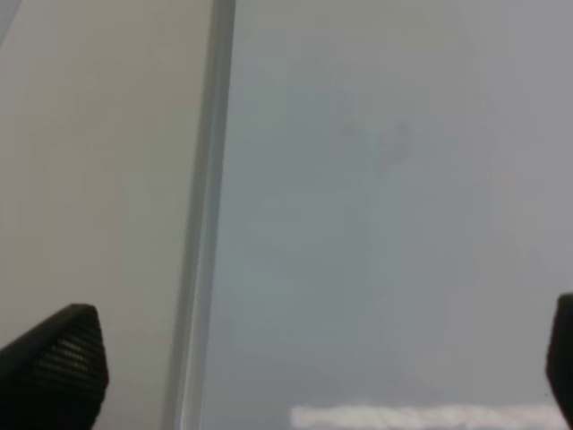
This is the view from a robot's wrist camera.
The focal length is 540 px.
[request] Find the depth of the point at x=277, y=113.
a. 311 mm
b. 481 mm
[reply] b.
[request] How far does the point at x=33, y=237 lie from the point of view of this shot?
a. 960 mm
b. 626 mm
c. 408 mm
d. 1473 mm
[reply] c.
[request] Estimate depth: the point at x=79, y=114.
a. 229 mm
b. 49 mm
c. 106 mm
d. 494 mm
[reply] d.
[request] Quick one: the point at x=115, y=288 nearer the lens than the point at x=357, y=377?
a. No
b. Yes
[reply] a.
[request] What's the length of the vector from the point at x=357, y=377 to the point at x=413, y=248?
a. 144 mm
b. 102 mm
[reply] b.
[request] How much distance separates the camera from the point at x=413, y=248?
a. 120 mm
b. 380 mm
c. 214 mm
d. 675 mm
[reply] b.
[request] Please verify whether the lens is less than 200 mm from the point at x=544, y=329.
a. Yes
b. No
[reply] b.
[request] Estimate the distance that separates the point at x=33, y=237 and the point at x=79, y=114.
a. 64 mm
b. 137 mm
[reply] b.
